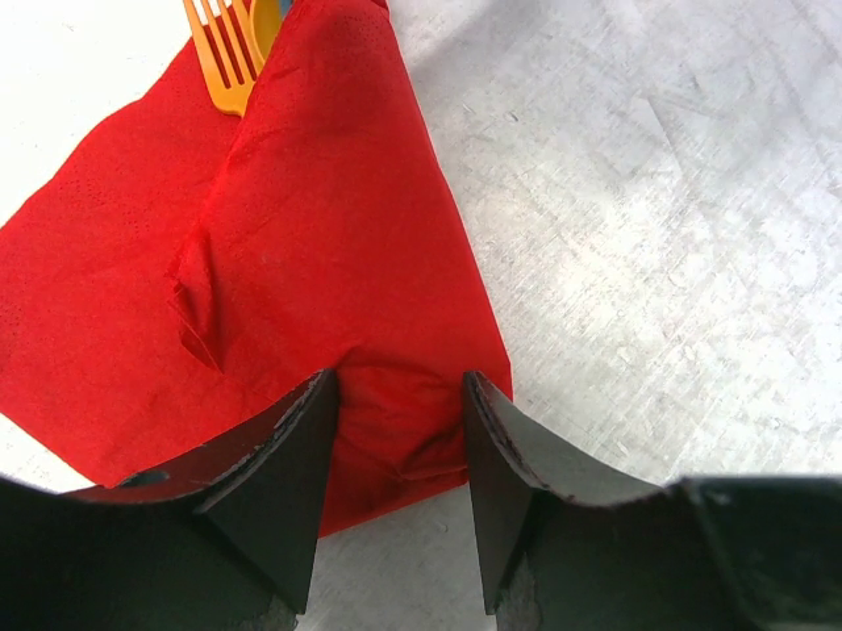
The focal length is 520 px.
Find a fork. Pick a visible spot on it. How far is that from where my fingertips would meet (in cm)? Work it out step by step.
Where the fingertips would meet: at (400, 381), depth ≈ 14.9 cm
Fork: at (229, 86), depth ≈ 17.2 cm
Ahead = object depth − fingertip depth = 17.2 − 14.9 = 2.3 cm
Right of the fingertips ≈ -5.8 cm
Down from the fingertips ≈ -9.6 cm
Distance = √(ahead² + right² + down²) = √(2.3² + (-5.8)² + (-9.6)²) = 11.4 cm
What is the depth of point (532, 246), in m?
0.174
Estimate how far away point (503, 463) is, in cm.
8.3
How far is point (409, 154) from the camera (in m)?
0.158
